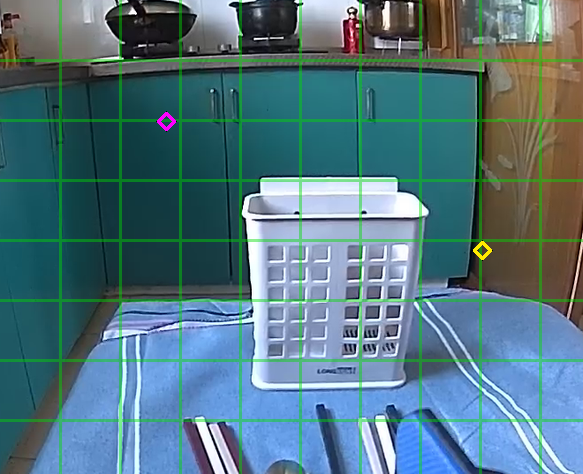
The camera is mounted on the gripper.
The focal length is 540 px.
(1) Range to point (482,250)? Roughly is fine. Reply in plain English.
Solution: 1.8m, roughly.
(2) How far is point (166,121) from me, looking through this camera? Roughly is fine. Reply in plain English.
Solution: Estimated at 1.7m.
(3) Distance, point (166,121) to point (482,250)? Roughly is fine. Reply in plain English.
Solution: About 1.2m apart.
